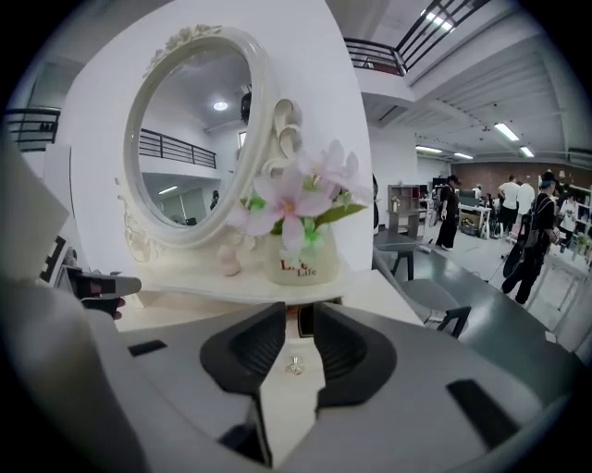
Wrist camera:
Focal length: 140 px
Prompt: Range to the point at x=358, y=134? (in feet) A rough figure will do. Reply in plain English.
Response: The camera depth at the point at x=358, y=134 is 1 foot.

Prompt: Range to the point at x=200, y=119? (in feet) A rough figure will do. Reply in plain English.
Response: The camera depth at the point at x=200, y=119 is 9 feet.

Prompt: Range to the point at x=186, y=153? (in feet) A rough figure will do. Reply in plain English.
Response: The camera depth at the point at x=186, y=153 is 8 feet.

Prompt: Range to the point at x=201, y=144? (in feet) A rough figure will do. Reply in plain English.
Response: The camera depth at the point at x=201, y=144 is 9 feet.

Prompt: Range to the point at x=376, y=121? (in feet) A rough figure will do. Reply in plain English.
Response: The camera depth at the point at x=376, y=121 is 8 feet.

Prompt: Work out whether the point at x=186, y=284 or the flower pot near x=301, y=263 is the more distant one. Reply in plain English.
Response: Comparing how far the point at x=186, y=284 and the flower pot near x=301, y=263 are from the camera, the farther is the point at x=186, y=284.

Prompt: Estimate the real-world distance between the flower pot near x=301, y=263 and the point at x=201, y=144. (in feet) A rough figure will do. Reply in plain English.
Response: The point at x=201, y=144 lies at a distance from the flower pot near x=301, y=263 of about 14 feet.

